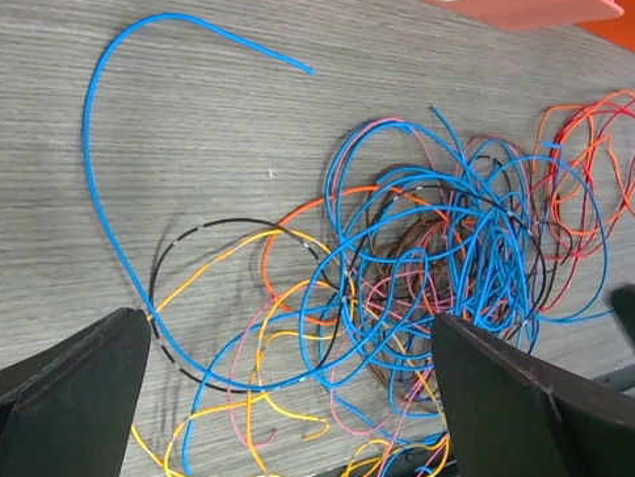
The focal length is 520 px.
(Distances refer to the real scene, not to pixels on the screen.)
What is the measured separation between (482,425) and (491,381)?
0.037ft

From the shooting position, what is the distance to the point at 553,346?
41.6cm

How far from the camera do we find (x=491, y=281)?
1.066 feet

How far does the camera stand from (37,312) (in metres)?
0.196

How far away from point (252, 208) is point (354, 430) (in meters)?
0.154

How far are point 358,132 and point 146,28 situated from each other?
0.368 feet

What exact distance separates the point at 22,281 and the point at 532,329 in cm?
34.3

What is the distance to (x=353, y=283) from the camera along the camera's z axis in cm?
27.8

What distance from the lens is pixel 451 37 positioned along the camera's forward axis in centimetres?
29.0

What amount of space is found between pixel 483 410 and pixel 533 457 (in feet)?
0.070

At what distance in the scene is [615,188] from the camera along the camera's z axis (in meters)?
0.420

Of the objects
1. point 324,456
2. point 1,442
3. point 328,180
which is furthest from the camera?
point 324,456

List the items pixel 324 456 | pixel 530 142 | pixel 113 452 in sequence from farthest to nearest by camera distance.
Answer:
pixel 530 142, pixel 324 456, pixel 113 452

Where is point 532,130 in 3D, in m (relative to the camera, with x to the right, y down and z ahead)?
(0.141, -0.071, 0.346)

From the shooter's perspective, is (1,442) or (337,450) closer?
(1,442)

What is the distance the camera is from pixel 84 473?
3.88 inches

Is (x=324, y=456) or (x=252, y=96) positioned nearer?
(x=252, y=96)

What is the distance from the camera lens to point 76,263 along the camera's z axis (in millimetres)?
201

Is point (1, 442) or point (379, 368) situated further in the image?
point (379, 368)

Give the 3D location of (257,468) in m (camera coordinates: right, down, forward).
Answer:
(-0.032, 0.124, 0.271)

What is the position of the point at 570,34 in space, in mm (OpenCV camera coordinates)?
(167, -134, 349)

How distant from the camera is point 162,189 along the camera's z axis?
215 mm

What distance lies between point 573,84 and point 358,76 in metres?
0.188
